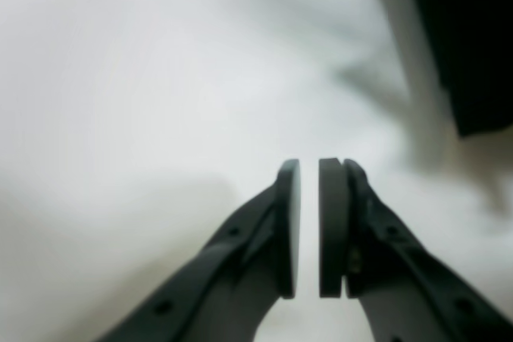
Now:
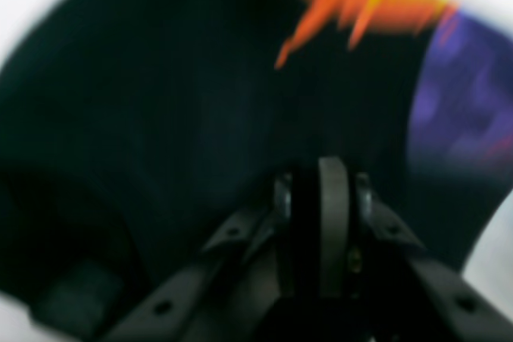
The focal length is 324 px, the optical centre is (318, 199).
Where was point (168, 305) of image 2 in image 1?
on the gripper
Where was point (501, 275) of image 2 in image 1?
out of view
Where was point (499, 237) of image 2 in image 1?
out of view
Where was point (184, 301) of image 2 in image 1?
on the gripper
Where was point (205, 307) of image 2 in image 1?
on the gripper
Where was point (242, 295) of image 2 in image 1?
on the gripper
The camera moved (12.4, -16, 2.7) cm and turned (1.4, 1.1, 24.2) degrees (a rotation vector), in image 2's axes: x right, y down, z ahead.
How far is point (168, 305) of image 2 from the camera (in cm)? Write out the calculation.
Same point in image 1: it moves with the camera, so can't triangulate
Depth ≈ 6.2 cm
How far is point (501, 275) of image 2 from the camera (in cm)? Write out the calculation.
Same point in image 1: out of view, so can't triangulate
Depth ≈ 17.3 cm
